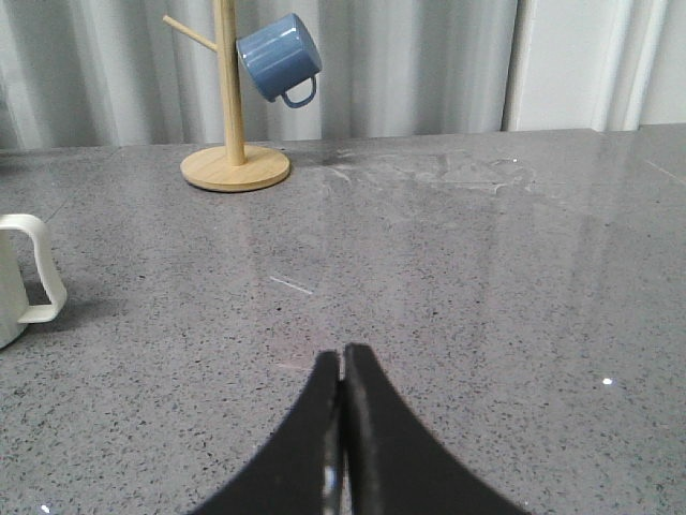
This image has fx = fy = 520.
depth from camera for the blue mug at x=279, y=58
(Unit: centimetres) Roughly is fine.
53 centimetres

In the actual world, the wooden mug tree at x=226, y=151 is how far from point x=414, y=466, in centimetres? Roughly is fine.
62 centimetres

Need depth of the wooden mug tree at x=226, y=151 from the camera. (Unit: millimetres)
649 millimetres

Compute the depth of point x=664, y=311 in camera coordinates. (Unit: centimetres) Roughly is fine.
37 centimetres

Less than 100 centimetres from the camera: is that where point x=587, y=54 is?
yes

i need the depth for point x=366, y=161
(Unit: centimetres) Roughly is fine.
67 centimetres

